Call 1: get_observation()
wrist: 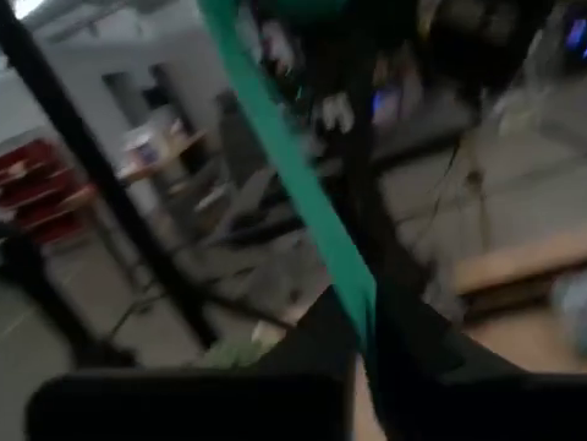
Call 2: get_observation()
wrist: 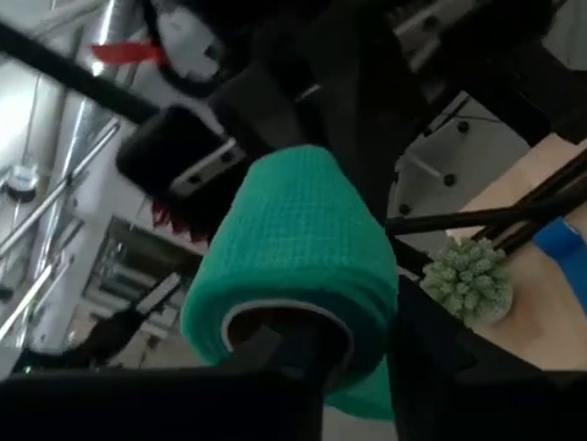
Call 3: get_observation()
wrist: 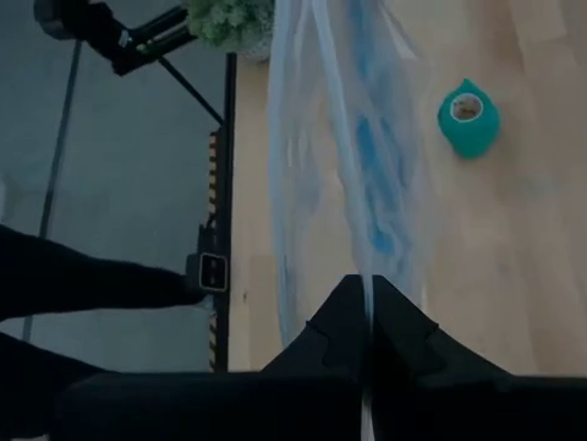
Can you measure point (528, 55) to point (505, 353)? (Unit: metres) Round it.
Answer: 0.3 m
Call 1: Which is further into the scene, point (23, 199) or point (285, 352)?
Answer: point (23, 199)
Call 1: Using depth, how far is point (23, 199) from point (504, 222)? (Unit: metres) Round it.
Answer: 4.6 m
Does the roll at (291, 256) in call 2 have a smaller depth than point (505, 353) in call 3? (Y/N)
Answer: Y
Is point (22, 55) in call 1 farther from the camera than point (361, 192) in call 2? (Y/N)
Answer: Y
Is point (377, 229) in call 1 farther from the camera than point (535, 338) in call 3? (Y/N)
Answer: Y
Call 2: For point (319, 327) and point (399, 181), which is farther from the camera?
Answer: point (399, 181)
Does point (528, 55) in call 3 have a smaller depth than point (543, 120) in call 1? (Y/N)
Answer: Y
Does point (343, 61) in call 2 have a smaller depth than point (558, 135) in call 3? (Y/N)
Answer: Y
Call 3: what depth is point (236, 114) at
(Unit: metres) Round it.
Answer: 0.6 m
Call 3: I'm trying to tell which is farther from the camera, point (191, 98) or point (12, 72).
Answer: point (12, 72)
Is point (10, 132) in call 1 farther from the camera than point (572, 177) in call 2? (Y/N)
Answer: Y
